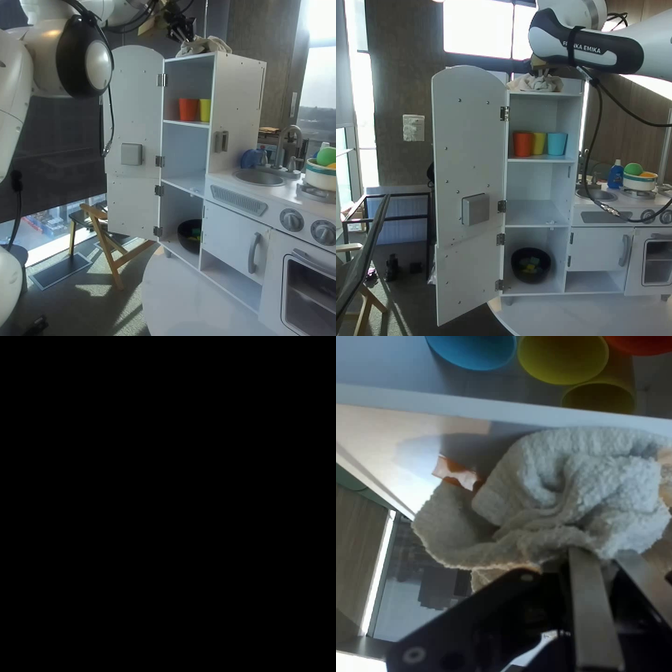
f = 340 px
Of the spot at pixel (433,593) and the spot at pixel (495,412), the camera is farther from the spot at pixel (433,593).
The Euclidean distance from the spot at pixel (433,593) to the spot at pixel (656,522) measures 342 centimetres.
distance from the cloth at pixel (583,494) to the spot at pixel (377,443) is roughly 10 centimetres
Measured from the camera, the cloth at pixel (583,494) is 12 centimetres away.
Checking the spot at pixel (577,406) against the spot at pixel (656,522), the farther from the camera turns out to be the spot at pixel (577,406).
